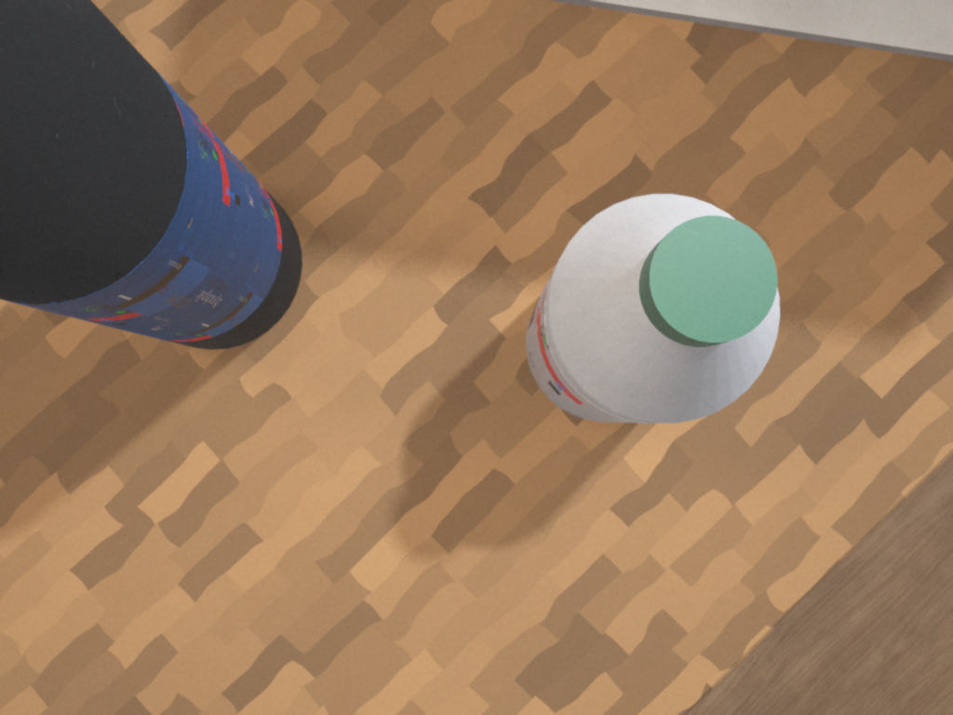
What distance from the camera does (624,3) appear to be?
379mm

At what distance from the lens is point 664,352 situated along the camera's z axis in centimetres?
22.4

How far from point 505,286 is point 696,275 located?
7.05 inches

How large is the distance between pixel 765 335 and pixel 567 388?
0.225 ft

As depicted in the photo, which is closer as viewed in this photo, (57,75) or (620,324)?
(57,75)

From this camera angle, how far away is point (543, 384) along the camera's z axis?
13.81 inches

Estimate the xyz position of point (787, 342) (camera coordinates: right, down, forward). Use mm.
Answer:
(135, -7, 374)

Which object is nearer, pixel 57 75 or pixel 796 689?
pixel 57 75

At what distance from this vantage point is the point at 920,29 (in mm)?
378

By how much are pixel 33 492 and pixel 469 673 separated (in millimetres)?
202

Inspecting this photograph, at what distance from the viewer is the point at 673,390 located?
0.779ft

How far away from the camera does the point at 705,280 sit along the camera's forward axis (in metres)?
0.20

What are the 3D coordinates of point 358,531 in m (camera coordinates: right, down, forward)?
(-0.050, 0.074, 0.368)

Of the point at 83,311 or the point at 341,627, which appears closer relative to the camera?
the point at 83,311

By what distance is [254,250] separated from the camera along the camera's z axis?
300 millimetres

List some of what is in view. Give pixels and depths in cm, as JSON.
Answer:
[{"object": "bottle", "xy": [652, 313], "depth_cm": 20.7}]

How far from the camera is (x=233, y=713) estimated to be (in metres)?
0.36

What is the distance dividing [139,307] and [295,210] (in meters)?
0.14
